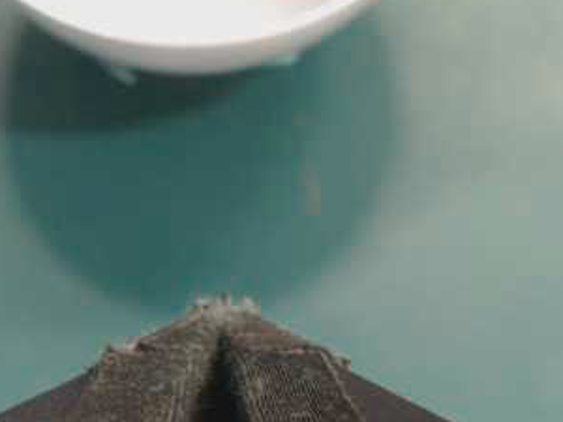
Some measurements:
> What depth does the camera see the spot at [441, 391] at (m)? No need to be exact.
about 0.27 m
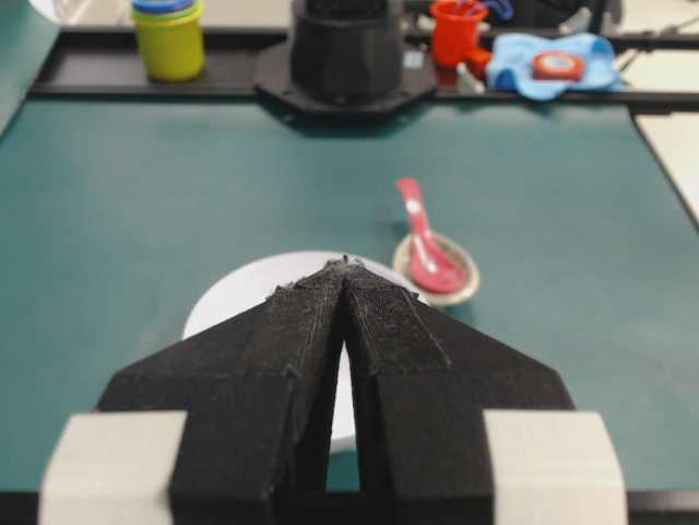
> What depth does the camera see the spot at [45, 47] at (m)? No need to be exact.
about 0.85 m
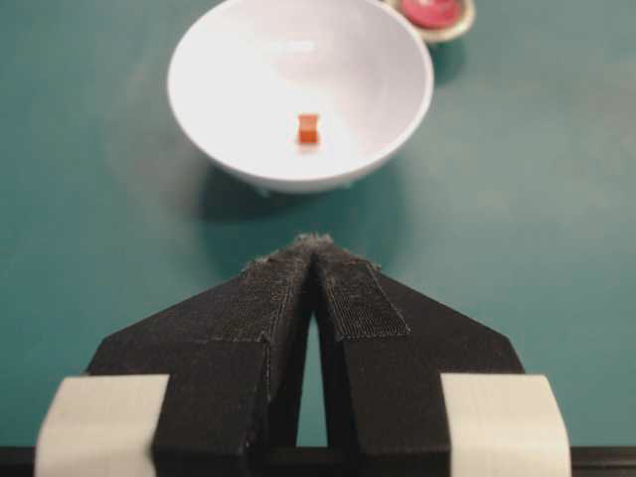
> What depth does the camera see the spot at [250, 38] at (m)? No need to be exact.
about 0.34 m
